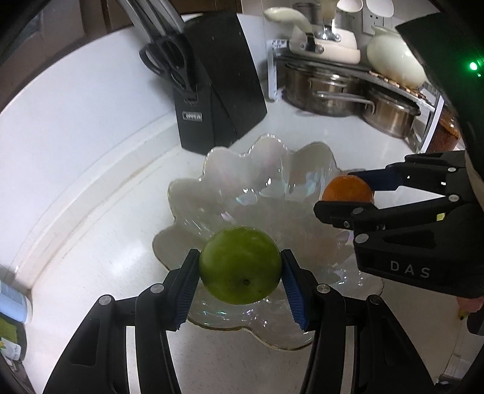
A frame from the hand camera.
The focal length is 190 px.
Toward the large green apple, the orange fruit at (x=345, y=188) must move in the image in this vertical direction: down.
With the large green apple as the reference, the orange fruit at (x=345, y=188) lies to the right in the picture.
